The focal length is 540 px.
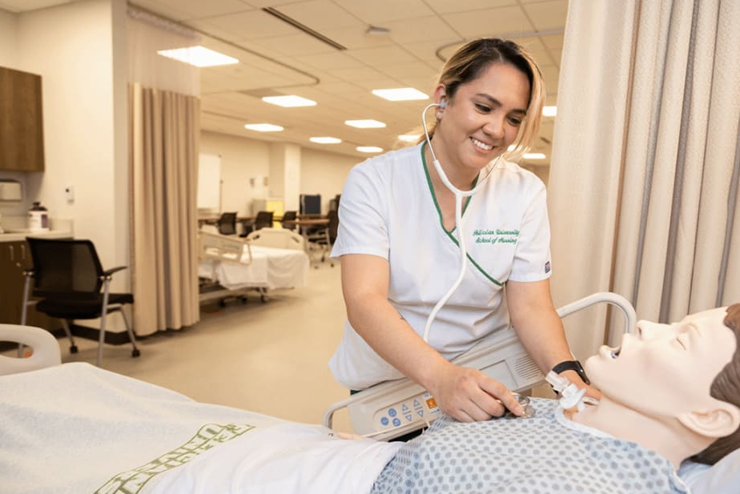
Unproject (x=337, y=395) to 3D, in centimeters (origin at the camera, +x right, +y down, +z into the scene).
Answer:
(-18, 84, 305)

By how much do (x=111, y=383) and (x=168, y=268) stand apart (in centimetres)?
271

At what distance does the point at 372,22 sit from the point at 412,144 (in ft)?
8.68

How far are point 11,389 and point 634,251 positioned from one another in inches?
63.6

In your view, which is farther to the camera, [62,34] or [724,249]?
[62,34]

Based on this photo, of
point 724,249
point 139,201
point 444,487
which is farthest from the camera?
point 139,201

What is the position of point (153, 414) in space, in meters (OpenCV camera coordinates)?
(-0.51, 0.39, 1.27)

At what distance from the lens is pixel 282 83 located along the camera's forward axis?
564 centimetres

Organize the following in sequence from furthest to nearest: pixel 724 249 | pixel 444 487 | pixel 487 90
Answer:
pixel 724 249
pixel 487 90
pixel 444 487

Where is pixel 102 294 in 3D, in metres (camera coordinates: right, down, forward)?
(-1.64, 0.29, 3.33)

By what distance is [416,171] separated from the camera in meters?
1.25

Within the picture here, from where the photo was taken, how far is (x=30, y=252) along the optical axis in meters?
3.50

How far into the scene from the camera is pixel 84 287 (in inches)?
127

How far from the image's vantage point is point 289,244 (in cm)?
597

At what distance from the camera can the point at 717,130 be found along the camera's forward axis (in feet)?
4.52

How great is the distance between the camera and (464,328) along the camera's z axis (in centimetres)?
127

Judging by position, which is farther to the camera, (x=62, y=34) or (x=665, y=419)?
(x=62, y=34)

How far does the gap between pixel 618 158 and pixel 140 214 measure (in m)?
3.15

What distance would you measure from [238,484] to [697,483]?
698mm

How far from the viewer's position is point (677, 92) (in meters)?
1.40

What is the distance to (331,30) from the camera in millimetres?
3907

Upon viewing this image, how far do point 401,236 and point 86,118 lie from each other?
10.9ft
